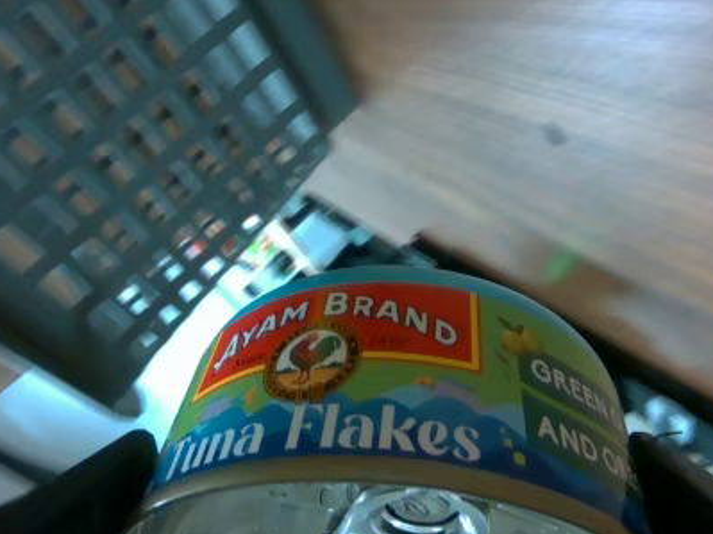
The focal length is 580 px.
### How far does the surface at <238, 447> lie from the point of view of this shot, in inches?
Around 2.8 inches

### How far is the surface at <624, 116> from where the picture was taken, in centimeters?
Around 23.2 centimeters

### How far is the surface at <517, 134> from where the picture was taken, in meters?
Around 0.303 meters

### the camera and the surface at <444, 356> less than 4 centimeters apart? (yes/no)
No

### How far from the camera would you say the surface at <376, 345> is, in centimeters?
Around 7.6 centimeters

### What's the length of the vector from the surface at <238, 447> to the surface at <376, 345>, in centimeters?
Around 2.1 centimeters

